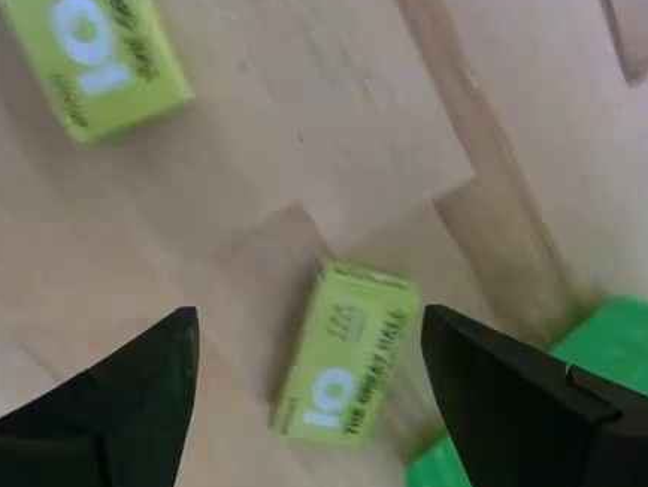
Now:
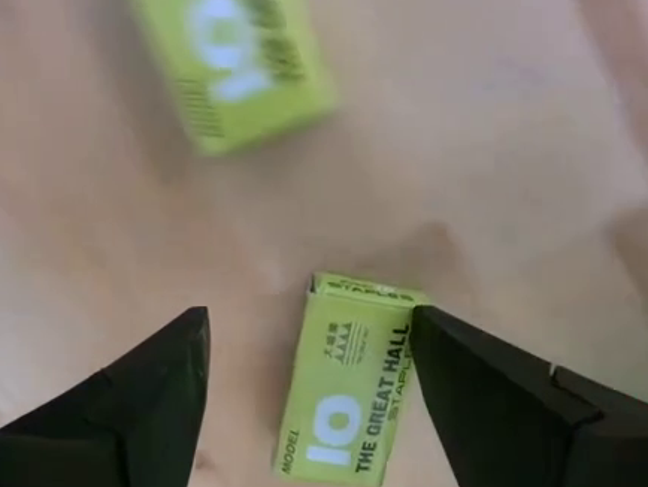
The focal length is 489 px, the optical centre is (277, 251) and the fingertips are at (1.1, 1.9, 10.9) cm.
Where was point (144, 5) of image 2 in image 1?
[9, 4]
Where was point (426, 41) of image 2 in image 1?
[272, 41]
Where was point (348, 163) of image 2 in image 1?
[212, 150]
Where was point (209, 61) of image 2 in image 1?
[72, 57]
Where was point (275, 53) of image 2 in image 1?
[133, 50]
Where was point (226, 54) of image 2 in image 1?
[87, 50]
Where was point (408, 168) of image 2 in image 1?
[264, 154]
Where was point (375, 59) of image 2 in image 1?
[230, 55]
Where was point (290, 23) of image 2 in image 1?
[145, 23]
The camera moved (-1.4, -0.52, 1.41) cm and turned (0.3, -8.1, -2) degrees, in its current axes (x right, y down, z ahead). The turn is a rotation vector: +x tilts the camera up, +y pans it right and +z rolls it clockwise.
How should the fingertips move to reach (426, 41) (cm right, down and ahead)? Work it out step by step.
Match in image 1: (272, 41)
Lens distortion: small
Without the rotation = (272, 41) rotated by (-0.3, 8.1, 2) degrees = (349, 43)
Parallax in x = 349 − 426 = -77 px
Pixels from centre = 349 − 277 = 72 px
Depth = (focal length × move right − pixels from centre × move ahead) / parallax = (489 × (-1.4) − 72 × 1.41) / (-77) = (-684.6 − 101.52) / (-77) = -786.12 / (-77) = 10.2 cm
Right of the camera = (x − centre x) × depth / focal length = (426 − 277) × 10.2 / 489 = 3.1 cm
Down from the camera = (y − centre y) × depth / focal length = (41 − 251) × 10.2 / 489 = -4.4 cm
From the fingertips = (right, down, depth) − fingertips = (3.1, -4.4, 10.2) − (1.1, 1.9, 10.9) = (2.0, -6.3, -0.7) cm
Between the fingers? no
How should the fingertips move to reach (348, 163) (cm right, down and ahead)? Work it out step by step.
Match in image 1: (212, 150)
Lens distortion: small
Without the rotation = (212, 150) rotated by (-0.3, 8.1, 2) degrees = (285, 152)
Parallax in x = 285 − 348 = -63 px
Pixels from centre = 285 − 277 = 8 px
Depth = (focal length × move right − pixels from centre × move ahead) / parallax = (489 × (-1.4) − 8 × 1.41) / (-63) = (-684.6 − 11.28) / (-63) = -695.88 / (-63) = 11.0 cm
Right of the camera = (x − centre x) × depth / focal length = (348 − 277) × 11.0 / 489 = 1.6 cm
Down from the camera = (y − centre y) × depth / focal length = (163 − 251) × 11.0 / 489 = -2.0 cm
From the fingertips = (right, down, depth) − fingertips = (1.6, -2.0, 11.0) − (1.1, 1.9, 10.9) = (0.5, -3.9, 0.1) cm
Between the fingers? no
